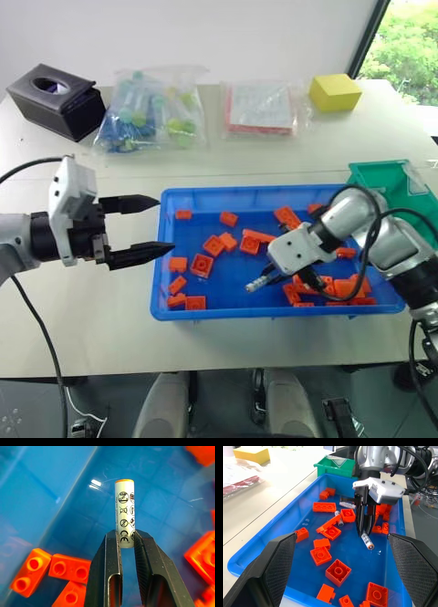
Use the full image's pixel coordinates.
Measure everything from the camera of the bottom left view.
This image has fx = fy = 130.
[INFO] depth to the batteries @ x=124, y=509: 9.7 centimetres
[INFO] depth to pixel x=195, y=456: 13.5 centimetres
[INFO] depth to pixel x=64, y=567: 10.3 centimetres
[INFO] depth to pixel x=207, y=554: 11.1 centimetres
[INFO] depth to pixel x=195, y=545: 11.9 centimetres
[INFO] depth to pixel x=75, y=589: 10.1 centimetres
